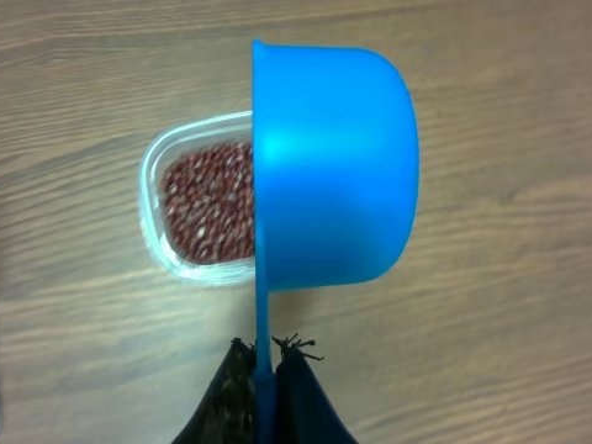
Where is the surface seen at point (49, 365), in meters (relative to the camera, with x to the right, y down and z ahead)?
(-0.203, 0.118, 0.318)

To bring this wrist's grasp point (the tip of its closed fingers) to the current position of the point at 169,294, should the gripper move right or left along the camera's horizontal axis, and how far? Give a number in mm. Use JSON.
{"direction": "left", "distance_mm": 104}

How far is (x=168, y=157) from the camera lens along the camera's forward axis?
0.291 metres

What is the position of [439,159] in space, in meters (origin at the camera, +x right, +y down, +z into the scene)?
(0.137, -0.060, 0.388)

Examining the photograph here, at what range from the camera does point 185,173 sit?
30.3cm

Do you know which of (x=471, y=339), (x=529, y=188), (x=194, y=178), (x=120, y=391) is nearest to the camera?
(x=194, y=178)

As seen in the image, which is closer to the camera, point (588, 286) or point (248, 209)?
point (248, 209)

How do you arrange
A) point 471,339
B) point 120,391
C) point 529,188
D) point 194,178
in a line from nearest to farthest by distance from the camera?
point 194,178 < point 120,391 < point 471,339 < point 529,188

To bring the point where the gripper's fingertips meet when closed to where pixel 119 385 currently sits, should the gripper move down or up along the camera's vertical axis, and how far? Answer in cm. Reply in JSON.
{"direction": "down", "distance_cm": 10.1}

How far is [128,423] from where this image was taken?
0.322 m

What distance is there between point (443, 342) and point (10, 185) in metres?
0.405

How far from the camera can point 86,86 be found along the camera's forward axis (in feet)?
1.140

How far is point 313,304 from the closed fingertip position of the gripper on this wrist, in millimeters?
264

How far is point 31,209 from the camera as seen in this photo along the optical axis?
329mm

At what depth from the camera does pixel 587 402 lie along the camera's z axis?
38.1cm

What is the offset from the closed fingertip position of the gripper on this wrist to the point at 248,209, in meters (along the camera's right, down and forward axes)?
(-0.032, -0.044, 0.209)

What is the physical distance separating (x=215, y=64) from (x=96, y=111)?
115mm

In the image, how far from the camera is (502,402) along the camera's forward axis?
0.369m

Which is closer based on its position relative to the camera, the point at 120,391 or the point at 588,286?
the point at 120,391

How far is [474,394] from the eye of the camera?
367mm

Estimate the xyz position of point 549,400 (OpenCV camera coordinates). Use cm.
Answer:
(23.2, 16.3, 37.6)

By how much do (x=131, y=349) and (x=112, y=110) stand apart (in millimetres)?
210

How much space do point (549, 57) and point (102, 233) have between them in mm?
469

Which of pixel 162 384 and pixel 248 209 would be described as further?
pixel 162 384

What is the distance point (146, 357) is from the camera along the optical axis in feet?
1.082

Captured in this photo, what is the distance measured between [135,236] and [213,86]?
0.502ft

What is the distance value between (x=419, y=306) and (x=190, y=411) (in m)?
0.220
